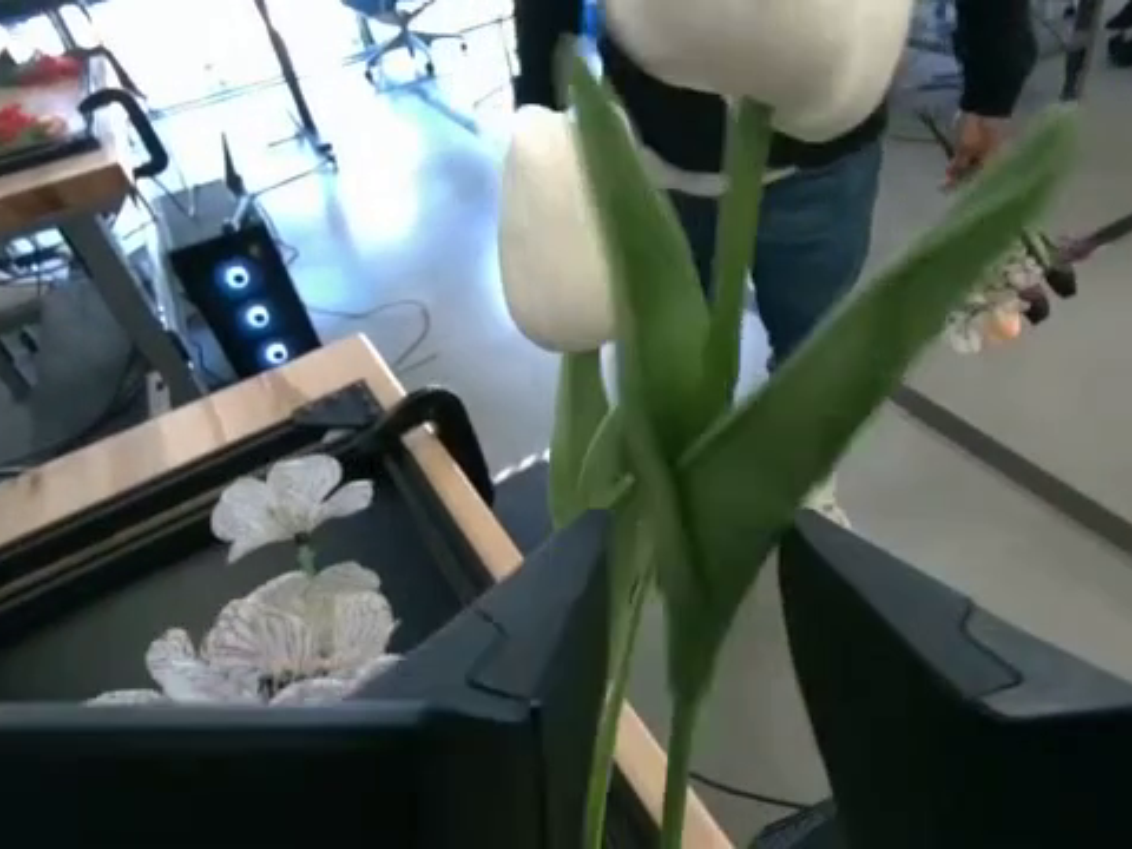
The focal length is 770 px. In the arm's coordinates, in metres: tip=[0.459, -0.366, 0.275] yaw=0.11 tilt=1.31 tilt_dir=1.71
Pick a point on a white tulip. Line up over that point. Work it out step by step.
White tulip: pixel (553, 258)
Going straight down, the gripper lands at: (713, 548)
Offset right in the picture ~ -0.024 m
Offset up in the picture ~ 0.053 m
Picture right, in the arm's axes = (cos(yaw), sin(yaw)) = (cos(0.11), sin(0.11)) = (0.994, 0.110)
Picture up, in the arm's axes = (-sin(yaw), cos(yaw)) = (-0.110, 0.994)
Move = offset right * picture right + offset up * picture up = -0.024 * (0.994, 0.110) + 0.053 * (-0.110, 0.994) = (-0.030, 0.050) m
Target = tip + move = (0.459, -0.366) + (-0.030, 0.050) = (0.429, -0.316) m
Length of the move = sqrt((-0.030)**2 + 0.050**2) = 0.058 m
Lined up already (within 0.02 m)? 0.058 >= 0.02, so no
